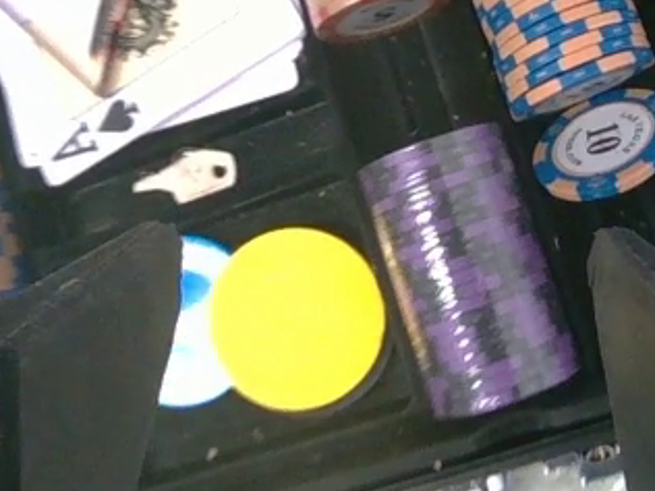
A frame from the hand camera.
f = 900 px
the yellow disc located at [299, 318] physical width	48 millimeters
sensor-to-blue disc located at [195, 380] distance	257 millimeters
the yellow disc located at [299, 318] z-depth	249 millimeters
